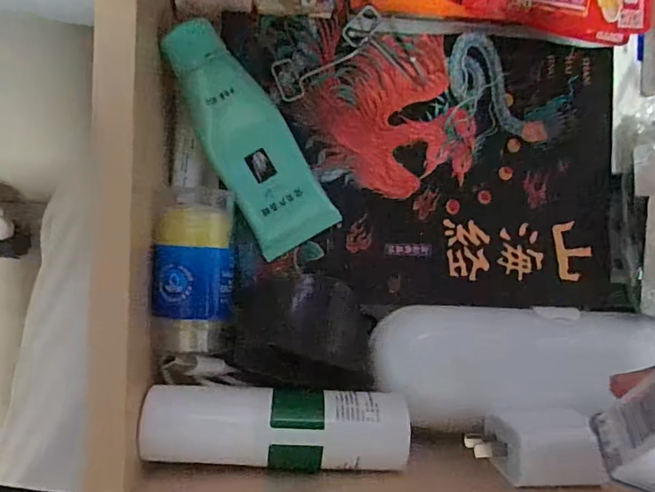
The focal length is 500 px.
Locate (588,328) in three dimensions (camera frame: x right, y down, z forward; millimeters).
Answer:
(135, 43, 256)

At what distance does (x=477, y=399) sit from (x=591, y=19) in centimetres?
21.9

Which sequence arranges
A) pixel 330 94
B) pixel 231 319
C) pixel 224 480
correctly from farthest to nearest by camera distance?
pixel 330 94, pixel 231 319, pixel 224 480

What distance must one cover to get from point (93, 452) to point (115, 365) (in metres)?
0.034

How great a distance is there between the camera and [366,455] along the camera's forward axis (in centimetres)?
22.5

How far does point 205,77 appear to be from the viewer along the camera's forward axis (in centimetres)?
24.7

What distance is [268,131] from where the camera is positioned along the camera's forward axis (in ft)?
0.842

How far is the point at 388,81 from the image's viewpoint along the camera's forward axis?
0.275m

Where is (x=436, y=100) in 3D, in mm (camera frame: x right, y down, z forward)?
(60, -80, 278)

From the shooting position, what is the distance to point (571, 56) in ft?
0.941

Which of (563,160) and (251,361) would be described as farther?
(563,160)

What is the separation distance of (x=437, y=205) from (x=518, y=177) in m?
0.050

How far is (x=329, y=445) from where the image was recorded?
0.223 meters

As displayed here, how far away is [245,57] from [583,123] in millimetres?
193

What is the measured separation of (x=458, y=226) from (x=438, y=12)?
11.8 cm

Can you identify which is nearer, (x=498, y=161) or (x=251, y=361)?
(x=251, y=361)

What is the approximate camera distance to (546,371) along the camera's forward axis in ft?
0.801

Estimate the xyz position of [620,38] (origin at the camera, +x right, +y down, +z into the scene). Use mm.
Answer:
(166, -117, 283)

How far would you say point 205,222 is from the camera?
24.0cm

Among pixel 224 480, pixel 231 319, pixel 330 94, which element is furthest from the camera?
pixel 330 94

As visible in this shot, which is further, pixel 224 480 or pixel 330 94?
pixel 330 94

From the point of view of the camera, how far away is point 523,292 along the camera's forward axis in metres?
0.276

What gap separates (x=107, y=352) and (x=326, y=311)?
10.8cm
